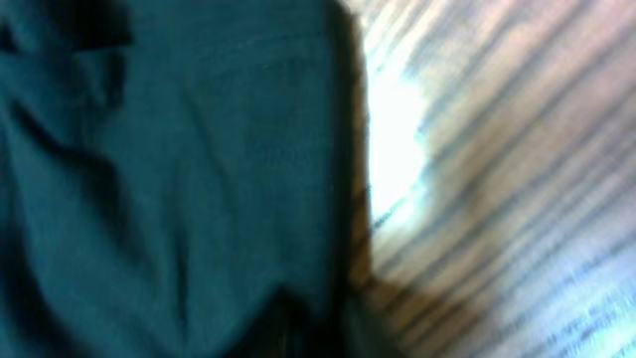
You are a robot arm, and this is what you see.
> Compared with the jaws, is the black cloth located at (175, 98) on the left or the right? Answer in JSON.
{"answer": "left"}
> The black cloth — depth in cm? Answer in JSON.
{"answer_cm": 10.6}
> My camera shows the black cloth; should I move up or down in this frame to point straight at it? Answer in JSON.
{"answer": "up"}
